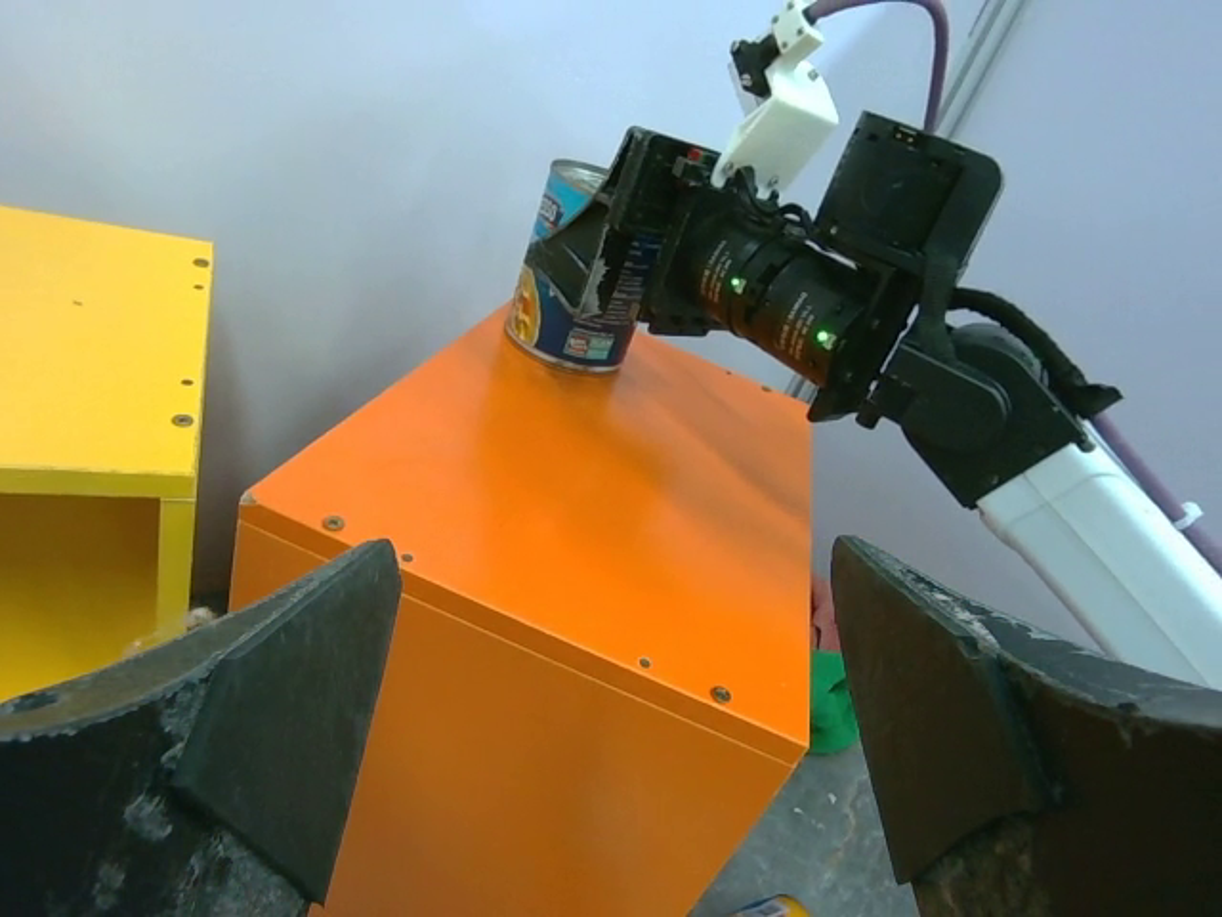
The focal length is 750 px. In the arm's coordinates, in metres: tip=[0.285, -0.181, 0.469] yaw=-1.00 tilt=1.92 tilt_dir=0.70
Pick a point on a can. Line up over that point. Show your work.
Can: pixel (548, 325)
Spot straight below the gripper: (480, 870)
Error right in the picture ≈ -0.019 m (measured parallel to the ground, though from here the point appears right of the landing spot)
Error up in the picture ≈ 0.322 m
Picture right, in the arm's axes = (cos(yaw), sin(yaw)) = (cos(-1.00), sin(-1.00)) = (0.540, -0.841)
Picture up, in the arm's axes = (-sin(yaw), cos(yaw)) = (0.841, 0.540)
Move = error right · picture right + error up · picture up = -0.019 · (0.540, -0.841) + 0.322 · (0.841, 0.540) = (0.261, 0.190) m
New position = tip + move = (0.285, -0.181) + (0.261, 0.190) = (0.546, 0.009) m
Length of the move = √(0.261² + 0.190²) = 0.323 m
Lined up before moving (within 0.02 m)? 0.323 ≥ 0.02, so no
